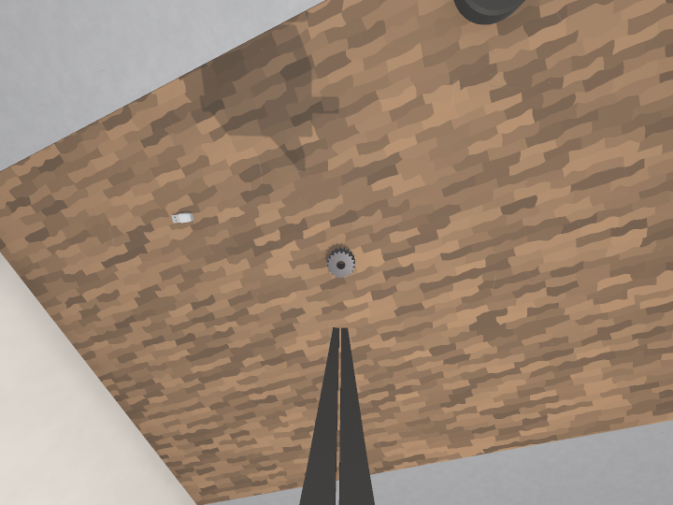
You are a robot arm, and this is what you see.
Q: How much is the distance from the plug located at (182,218) to the gear located at (341,266)? Reply in plain English.
A: Around 251 millimeters, point to point.
Q: Given the gear located at (341,266) and the surface at (212,428), return the one closer to the camera. Reply in plain English.
A: The gear located at (341,266) is nearer the lens.
Q: How far back from the lens is the plug located at (182,218)? Reply in plain English.
A: Looks like 367 millimeters.
